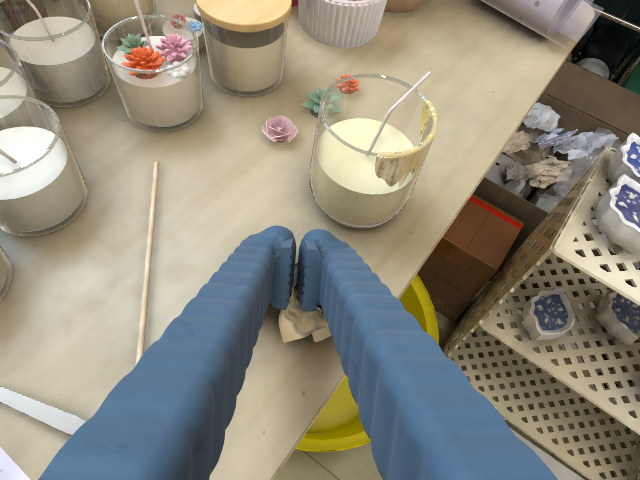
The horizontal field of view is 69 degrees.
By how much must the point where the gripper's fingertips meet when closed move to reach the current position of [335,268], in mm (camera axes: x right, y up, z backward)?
(23, 2, 63)

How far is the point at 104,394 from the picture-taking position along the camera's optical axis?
27.1cm

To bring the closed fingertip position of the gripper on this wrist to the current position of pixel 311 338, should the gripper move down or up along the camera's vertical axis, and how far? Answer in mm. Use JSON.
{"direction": "down", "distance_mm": 47}

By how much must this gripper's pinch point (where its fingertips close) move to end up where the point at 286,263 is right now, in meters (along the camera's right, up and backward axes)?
(-0.004, 0.003, 0.035)

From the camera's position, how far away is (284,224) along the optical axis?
1.146 ft

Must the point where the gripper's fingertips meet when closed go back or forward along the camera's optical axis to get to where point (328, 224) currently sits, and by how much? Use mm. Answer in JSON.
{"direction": "forward", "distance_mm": 51}

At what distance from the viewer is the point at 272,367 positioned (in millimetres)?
290

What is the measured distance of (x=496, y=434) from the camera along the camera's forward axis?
100mm

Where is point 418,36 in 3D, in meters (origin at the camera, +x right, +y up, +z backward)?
(0.105, 0.218, -0.499)

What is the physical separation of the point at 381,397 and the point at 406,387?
12mm

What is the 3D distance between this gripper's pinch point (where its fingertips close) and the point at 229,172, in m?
0.114

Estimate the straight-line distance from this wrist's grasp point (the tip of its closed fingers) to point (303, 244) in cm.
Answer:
2.1

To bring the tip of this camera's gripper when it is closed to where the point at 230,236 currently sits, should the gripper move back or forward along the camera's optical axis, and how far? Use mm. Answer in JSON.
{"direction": "forward", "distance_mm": 37}

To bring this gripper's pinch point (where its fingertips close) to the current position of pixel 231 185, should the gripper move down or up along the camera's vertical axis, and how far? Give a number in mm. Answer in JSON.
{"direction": "up", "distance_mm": 59}

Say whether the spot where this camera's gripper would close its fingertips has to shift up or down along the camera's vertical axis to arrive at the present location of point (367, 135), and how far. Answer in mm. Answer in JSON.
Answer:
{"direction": "up", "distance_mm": 93}

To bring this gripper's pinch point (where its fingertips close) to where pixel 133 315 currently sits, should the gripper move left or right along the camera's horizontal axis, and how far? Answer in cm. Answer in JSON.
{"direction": "left", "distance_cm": 10.4}

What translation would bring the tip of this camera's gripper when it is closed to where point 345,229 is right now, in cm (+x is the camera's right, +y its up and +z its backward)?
(3.5, 2.5, -5.0)

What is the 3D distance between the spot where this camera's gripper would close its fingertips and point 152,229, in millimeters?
110

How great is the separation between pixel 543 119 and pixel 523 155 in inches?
3.69

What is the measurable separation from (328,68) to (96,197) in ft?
0.807
